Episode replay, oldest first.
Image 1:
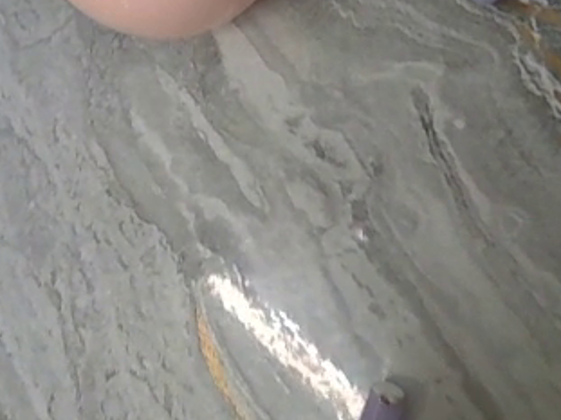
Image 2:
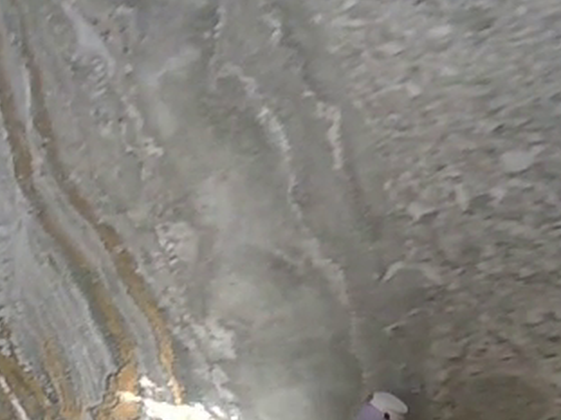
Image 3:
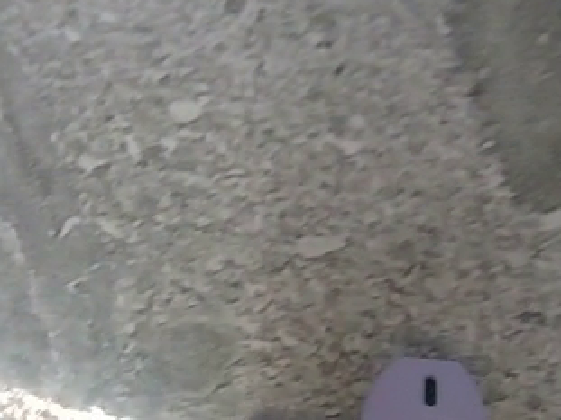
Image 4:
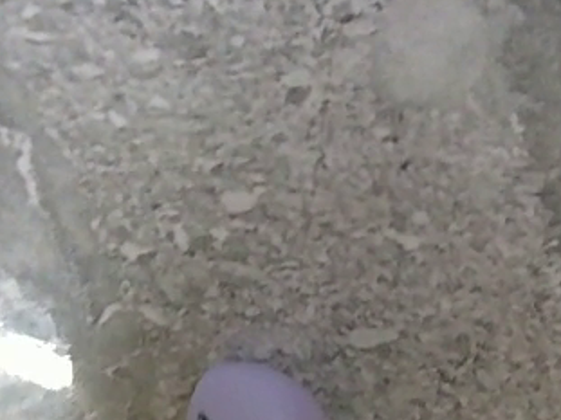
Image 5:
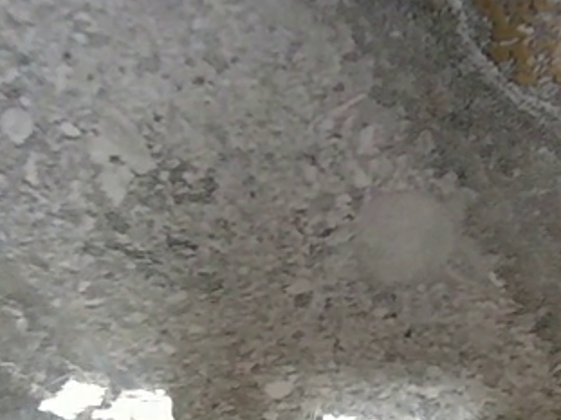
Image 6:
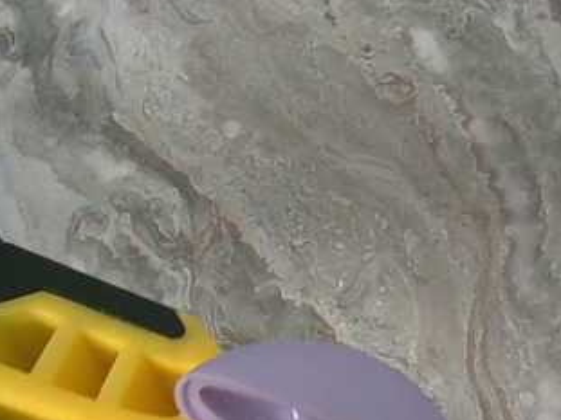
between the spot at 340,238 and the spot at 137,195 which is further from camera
spot at 137,195
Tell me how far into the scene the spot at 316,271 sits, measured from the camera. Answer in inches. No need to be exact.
13
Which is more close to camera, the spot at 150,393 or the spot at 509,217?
spot at 150,393
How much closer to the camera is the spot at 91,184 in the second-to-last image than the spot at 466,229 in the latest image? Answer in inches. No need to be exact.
9
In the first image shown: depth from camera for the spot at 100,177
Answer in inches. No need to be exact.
6
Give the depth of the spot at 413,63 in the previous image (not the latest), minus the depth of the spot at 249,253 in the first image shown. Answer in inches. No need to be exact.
-2
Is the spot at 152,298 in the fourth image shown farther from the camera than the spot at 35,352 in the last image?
no
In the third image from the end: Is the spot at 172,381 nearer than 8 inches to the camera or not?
yes
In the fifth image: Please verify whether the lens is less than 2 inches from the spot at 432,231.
no
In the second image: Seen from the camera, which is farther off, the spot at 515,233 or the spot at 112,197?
spot at 112,197
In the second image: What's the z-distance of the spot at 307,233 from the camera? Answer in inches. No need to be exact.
4
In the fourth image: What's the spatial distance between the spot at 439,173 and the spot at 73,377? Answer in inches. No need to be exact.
2
